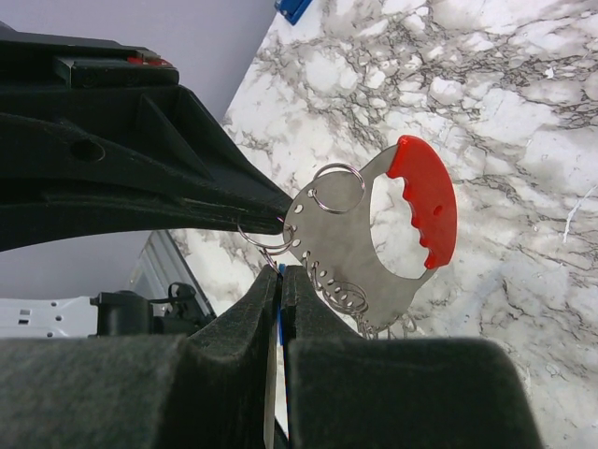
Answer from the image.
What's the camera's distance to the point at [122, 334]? ~0.407 metres.
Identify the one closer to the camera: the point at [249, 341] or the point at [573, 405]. The point at [249, 341].
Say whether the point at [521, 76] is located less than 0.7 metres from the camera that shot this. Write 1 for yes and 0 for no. 1
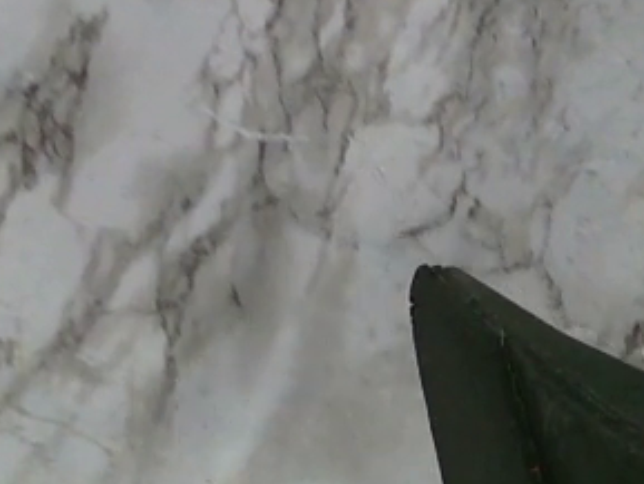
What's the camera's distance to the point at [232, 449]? ~0.291 metres.
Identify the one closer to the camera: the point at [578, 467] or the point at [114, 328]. The point at [578, 467].
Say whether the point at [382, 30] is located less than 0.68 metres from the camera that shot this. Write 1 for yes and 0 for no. 1
